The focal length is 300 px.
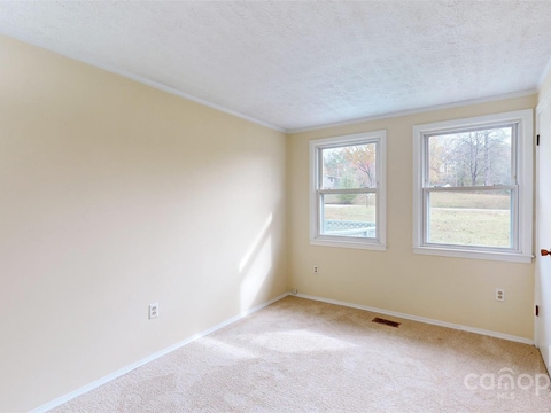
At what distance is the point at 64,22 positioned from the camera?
5.89 ft

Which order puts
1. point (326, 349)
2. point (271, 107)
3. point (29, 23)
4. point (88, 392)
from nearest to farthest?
point (29, 23) < point (88, 392) < point (326, 349) < point (271, 107)

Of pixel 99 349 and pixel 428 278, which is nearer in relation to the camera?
pixel 99 349

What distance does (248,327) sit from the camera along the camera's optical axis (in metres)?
3.19

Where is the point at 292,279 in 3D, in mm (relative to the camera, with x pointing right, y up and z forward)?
(262, -1052, 4255)

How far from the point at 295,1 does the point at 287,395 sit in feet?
7.94

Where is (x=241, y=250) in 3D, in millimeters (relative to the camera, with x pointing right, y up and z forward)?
(-380, -523, 3540)

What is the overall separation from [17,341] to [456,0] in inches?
124

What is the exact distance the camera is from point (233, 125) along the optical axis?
340cm

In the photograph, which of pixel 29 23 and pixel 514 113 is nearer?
pixel 29 23

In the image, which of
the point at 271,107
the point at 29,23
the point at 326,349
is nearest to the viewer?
the point at 29,23

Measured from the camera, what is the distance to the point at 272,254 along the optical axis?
400 cm

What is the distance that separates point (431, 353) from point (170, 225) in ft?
8.45

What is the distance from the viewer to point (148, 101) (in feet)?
8.52

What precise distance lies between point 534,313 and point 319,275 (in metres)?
2.28

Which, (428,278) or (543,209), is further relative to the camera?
(428,278)

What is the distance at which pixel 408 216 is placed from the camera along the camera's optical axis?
10.6 ft

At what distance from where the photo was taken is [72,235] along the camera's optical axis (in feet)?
7.11

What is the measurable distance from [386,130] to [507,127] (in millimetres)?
1180

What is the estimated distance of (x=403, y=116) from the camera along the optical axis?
324 cm

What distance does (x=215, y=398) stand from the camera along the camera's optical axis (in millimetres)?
2060

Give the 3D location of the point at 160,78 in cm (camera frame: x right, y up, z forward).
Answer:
(-94, 106, 254)

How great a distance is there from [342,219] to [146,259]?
2.40 meters
